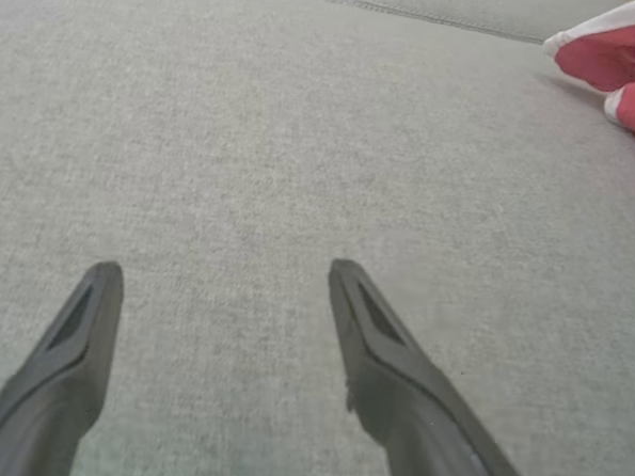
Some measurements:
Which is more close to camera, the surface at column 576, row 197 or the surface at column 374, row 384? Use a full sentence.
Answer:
For the surface at column 576, row 197 versus the surface at column 374, row 384, closer to the camera is the surface at column 374, row 384.
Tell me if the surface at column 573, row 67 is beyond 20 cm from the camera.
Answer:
yes
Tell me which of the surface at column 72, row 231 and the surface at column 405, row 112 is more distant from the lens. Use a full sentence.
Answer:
Between the surface at column 72, row 231 and the surface at column 405, row 112, the one lying at greater depth is the surface at column 405, row 112.
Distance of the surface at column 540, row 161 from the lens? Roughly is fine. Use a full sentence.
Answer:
The distance between the lens and the surface at column 540, row 161 is 25 cm.
